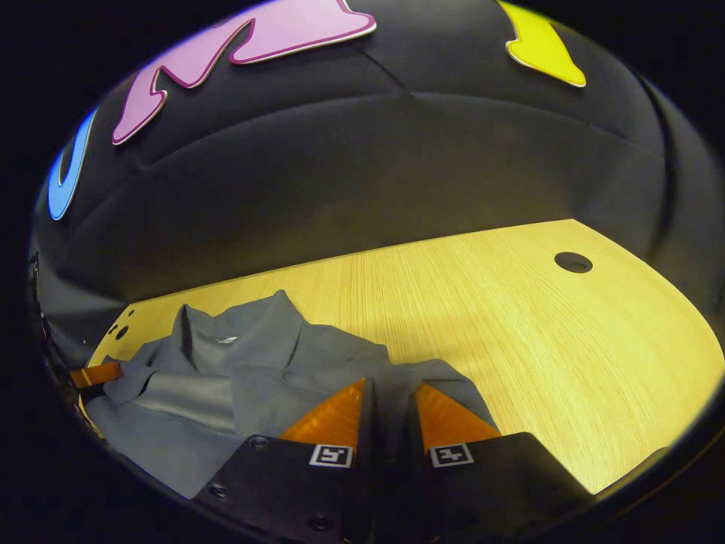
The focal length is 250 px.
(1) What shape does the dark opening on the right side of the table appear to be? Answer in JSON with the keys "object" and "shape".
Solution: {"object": "dark opening in the table", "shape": "oval"}
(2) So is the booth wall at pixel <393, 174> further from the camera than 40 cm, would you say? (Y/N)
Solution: N.
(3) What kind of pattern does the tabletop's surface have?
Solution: The tabletop has a light wood-grain pattern of fine streaks.
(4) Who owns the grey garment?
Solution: The photo can't show who owns the grey garment.
